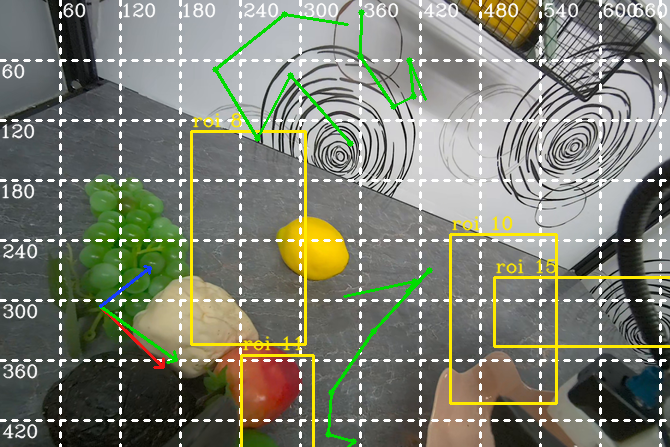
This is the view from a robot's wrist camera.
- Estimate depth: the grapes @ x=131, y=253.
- 23.4 cm.
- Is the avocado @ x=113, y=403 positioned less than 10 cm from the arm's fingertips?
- Nope.
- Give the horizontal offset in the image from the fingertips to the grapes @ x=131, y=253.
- Left by 19.6 cm.
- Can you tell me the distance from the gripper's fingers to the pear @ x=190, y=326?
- 15.9 cm.
